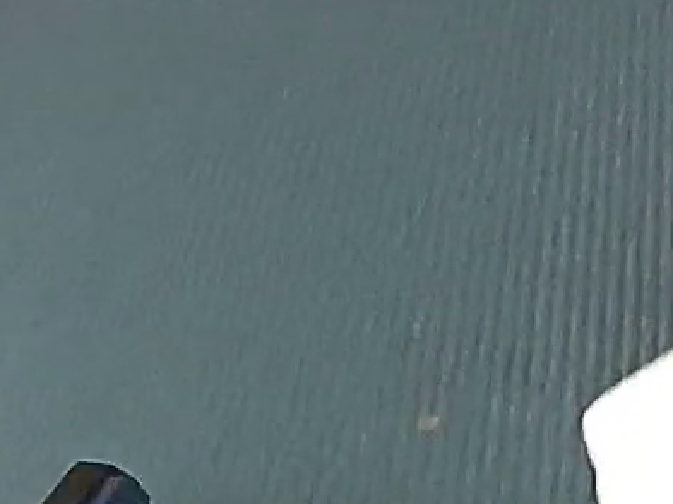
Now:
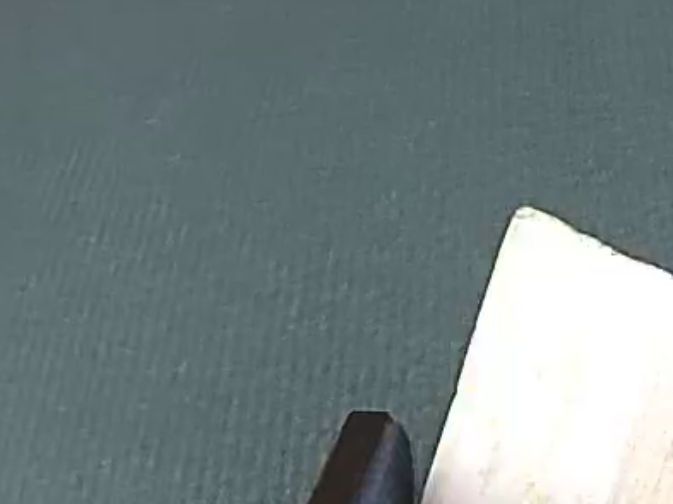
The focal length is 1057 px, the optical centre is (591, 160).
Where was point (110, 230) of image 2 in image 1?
[35, 121]
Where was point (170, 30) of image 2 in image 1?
out of view
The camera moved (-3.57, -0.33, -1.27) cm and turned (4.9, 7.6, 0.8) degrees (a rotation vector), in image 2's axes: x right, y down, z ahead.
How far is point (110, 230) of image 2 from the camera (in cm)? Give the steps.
Match in image 1: (35, 121)
Lens distortion: too large to triangulate
Estimated depth ~ 15.9 cm
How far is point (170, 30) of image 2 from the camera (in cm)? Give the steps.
Match in image 1: out of view, so can't triangulate
Estimated depth ~ 19.0 cm
